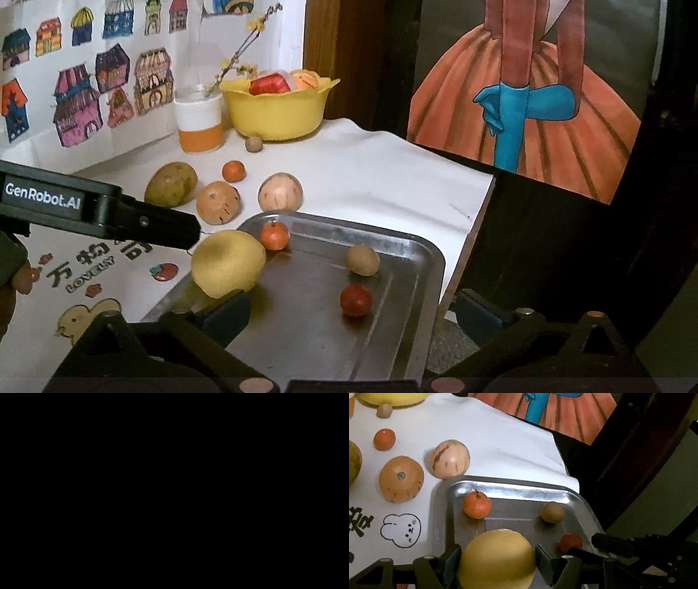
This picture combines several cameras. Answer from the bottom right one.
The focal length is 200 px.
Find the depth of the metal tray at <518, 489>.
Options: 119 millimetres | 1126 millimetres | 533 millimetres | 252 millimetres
252 millimetres
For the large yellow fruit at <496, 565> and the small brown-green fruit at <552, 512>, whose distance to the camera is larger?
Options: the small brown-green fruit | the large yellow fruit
the small brown-green fruit
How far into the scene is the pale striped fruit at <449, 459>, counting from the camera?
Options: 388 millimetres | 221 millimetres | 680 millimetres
221 millimetres
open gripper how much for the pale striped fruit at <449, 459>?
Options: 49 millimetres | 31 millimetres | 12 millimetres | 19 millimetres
49 millimetres
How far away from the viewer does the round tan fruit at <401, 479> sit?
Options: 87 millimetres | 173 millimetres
173 millimetres
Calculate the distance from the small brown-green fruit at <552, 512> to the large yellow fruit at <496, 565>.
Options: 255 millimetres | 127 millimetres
127 millimetres
